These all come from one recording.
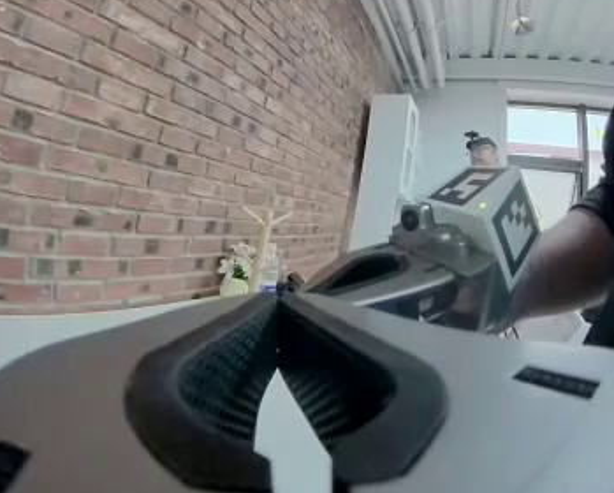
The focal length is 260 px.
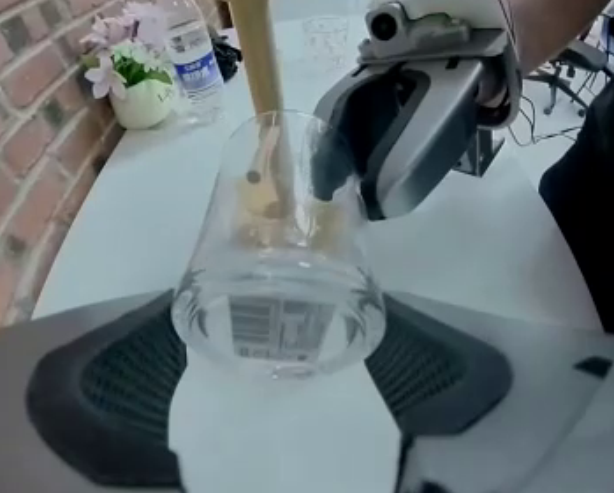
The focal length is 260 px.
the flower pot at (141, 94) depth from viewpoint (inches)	12.4
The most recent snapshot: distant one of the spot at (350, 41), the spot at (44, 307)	spot at (350, 41)
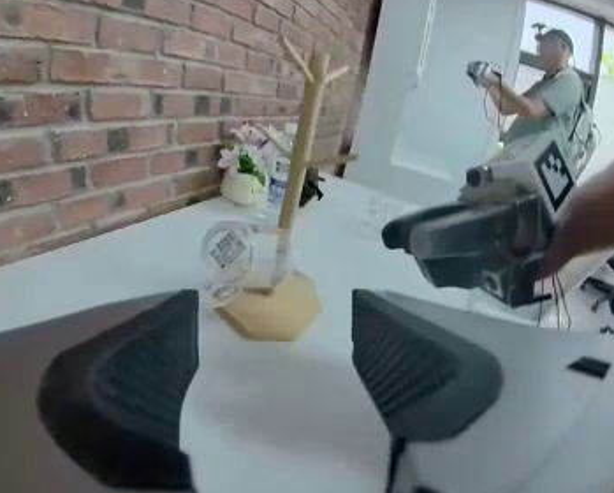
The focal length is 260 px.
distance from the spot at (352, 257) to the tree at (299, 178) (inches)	11.4
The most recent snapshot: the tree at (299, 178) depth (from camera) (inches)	12.2
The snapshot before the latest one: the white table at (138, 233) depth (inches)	11.1
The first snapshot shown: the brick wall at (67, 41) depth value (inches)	11.5
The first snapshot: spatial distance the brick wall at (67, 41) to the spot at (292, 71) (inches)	32.8
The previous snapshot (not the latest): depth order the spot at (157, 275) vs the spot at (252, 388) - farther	spot at (157, 275)
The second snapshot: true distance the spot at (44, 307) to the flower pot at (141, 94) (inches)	13.0
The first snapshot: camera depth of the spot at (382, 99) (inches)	62.3
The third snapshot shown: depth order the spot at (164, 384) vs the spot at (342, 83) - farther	spot at (342, 83)
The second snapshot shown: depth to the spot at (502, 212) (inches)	10.8
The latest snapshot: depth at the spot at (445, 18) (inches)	65.2
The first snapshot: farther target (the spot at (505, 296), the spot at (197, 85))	spot at (197, 85)
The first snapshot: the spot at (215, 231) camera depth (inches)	32.7
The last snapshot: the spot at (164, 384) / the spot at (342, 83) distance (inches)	53.1
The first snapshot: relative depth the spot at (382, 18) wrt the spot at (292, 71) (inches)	22.6
